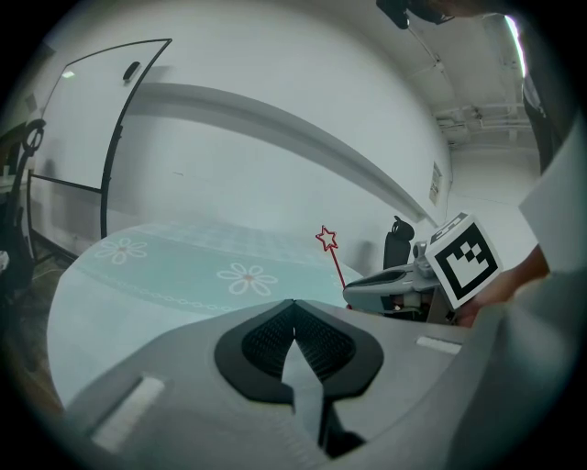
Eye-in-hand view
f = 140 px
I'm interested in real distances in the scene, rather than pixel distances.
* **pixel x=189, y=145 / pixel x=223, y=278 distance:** 0.850 m
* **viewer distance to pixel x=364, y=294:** 0.161 m
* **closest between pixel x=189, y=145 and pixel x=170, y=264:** pixel x=170, y=264
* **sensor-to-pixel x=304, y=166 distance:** 0.908 m
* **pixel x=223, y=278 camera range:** 0.315 m
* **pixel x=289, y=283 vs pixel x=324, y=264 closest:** pixel x=289, y=283
